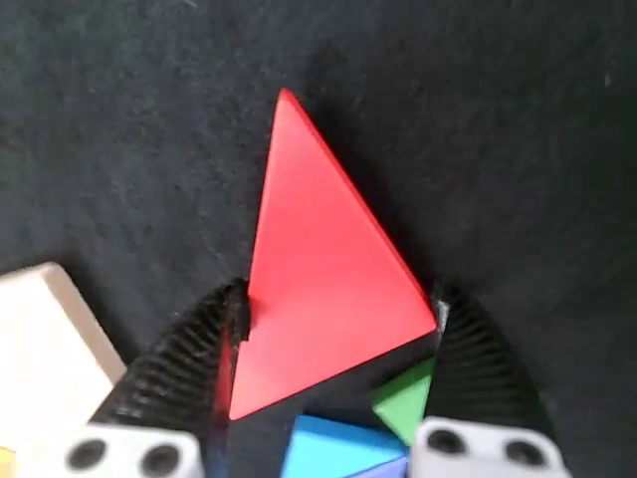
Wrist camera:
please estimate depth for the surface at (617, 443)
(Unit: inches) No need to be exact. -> 6 inches
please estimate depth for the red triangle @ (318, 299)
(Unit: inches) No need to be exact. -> 5 inches
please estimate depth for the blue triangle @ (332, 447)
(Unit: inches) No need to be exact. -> 5 inches
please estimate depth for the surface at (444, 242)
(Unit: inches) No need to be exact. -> 5 inches
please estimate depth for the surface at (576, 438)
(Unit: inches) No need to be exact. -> 6 inches
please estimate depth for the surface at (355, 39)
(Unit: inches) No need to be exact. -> 4 inches
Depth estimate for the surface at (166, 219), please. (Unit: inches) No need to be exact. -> 5 inches
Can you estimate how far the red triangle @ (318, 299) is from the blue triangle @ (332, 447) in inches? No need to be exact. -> 2 inches
